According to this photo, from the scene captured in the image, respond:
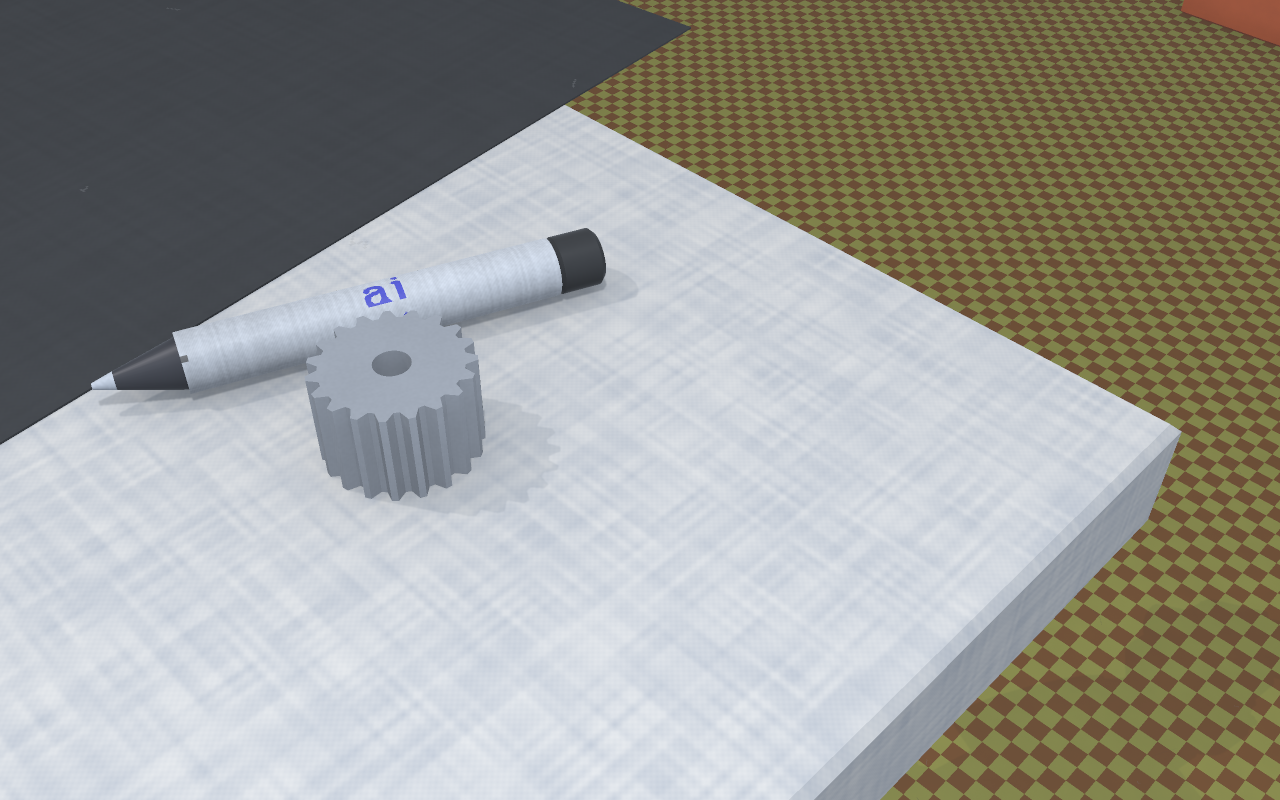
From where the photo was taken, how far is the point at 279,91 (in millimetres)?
350

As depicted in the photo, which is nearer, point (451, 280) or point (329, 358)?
point (329, 358)

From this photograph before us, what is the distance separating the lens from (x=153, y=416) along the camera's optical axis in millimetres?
257

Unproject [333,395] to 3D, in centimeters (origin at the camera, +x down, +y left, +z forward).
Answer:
(-0.1, 5.4, 23.3)

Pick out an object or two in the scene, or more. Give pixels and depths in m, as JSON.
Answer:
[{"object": "marker", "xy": [318, 316], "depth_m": 0.262}]

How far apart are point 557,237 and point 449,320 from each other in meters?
0.029

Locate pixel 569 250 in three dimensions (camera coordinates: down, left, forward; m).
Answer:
(-0.031, 0.015, 0.279)

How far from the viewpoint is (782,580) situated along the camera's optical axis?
8.96 inches

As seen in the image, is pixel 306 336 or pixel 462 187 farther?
pixel 462 187

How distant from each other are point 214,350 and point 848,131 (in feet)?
5.417

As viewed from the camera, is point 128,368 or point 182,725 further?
point 128,368

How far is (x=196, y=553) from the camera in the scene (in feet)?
0.759

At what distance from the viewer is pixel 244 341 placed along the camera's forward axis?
257 mm

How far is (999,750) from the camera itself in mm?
1097

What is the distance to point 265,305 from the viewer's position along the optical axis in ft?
0.928

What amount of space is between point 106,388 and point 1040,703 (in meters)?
1.017

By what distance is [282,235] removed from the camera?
0.301 metres

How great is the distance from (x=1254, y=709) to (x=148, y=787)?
3.688 ft
